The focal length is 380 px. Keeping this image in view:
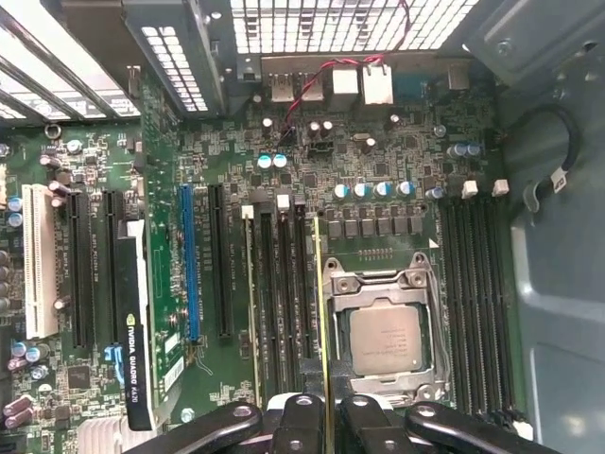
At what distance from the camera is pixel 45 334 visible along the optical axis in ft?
0.674

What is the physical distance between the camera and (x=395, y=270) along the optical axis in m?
0.232

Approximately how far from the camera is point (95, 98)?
0.196m

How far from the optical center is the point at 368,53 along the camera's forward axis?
20.5 centimetres

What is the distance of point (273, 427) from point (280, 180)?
0.156 metres

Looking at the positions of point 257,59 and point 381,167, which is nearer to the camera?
point 257,59

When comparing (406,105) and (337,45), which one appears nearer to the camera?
(337,45)

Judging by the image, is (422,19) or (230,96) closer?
(422,19)

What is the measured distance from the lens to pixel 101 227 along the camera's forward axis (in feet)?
0.737

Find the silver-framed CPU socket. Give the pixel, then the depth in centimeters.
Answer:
[382,332], 22.7 centimeters

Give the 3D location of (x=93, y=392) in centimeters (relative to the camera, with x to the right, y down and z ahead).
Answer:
(-12.2, 9.4, 21.8)

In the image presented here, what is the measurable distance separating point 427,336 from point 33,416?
23.9 cm

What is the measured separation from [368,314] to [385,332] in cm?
1.5

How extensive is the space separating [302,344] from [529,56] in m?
0.194

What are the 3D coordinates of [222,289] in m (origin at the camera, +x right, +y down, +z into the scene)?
(-0.047, 0.034, 0.225)

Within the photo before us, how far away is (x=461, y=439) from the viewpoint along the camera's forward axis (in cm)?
9.5

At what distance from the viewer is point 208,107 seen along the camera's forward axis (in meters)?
0.217

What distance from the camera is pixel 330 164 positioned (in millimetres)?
238
